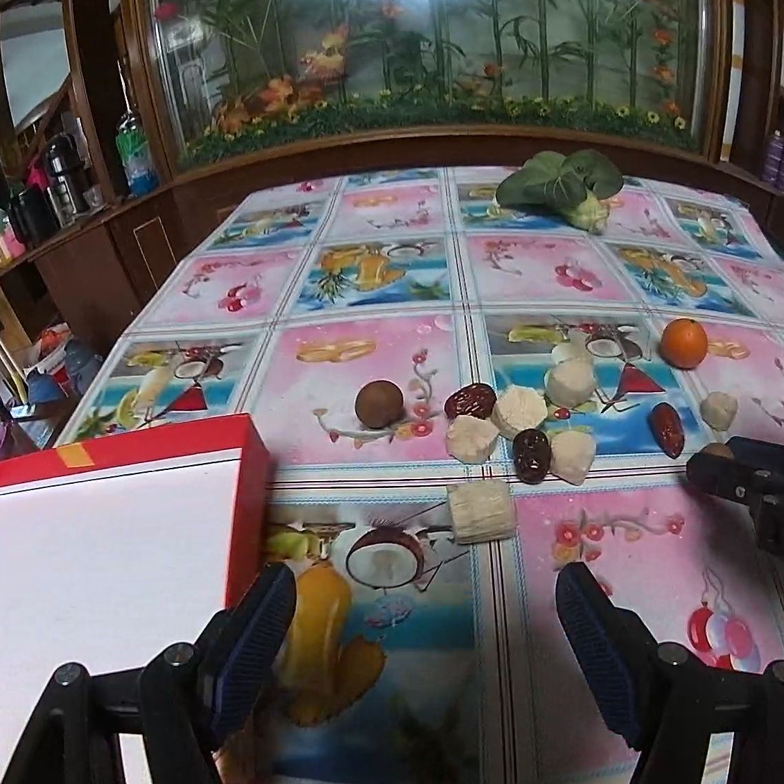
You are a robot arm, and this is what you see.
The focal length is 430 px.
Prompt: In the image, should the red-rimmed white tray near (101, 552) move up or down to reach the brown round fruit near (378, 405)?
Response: Up.

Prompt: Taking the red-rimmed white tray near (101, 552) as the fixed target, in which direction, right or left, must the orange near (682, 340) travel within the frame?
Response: Left.

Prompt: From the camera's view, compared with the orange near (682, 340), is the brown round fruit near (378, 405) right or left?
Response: Left.

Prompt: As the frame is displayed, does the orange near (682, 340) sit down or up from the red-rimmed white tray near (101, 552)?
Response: Up.

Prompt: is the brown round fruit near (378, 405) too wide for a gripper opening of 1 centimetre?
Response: Yes.

